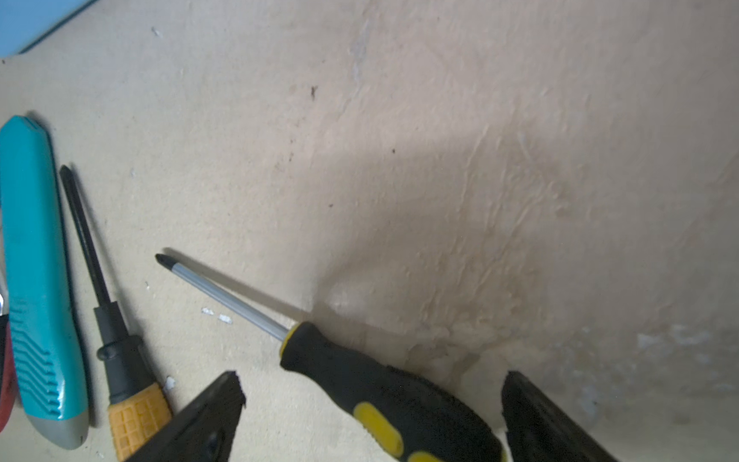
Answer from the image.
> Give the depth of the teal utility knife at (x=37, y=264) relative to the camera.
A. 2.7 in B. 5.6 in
B. 5.6 in
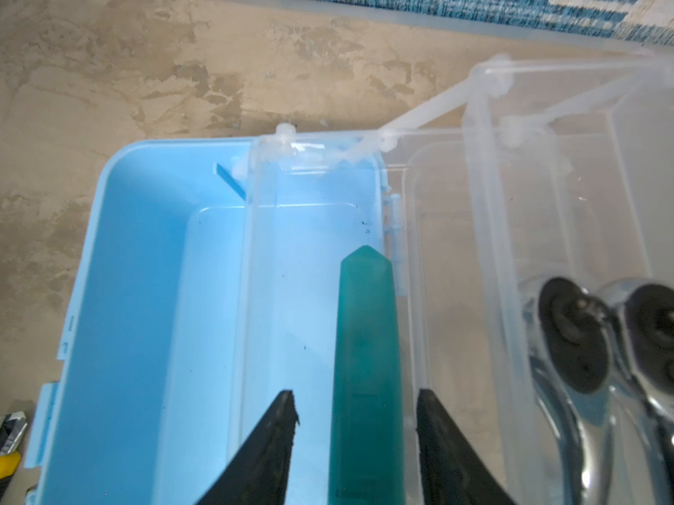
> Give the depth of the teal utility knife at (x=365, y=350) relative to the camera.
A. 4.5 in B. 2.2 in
A. 4.5 in
